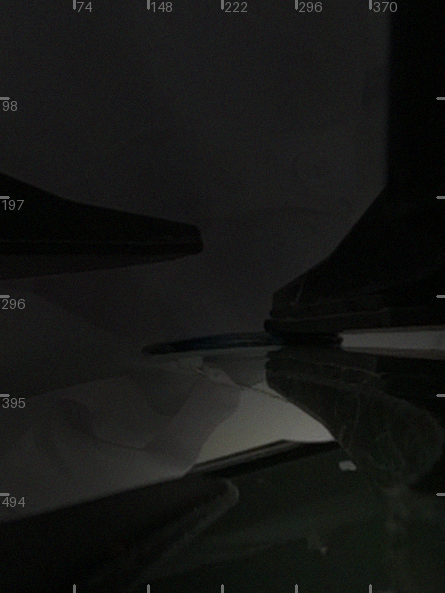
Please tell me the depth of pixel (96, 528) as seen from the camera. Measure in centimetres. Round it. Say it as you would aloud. Thirteen centimetres
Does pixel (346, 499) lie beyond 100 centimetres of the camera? No
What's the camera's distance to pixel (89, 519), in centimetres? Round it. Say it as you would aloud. Fourteen centimetres
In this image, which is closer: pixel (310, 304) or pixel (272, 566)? Pixel (310, 304)
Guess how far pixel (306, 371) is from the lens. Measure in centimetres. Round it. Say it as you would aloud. Eleven centimetres
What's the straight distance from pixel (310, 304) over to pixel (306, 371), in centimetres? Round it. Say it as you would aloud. One centimetre
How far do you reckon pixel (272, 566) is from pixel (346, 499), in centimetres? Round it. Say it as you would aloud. Seven centimetres
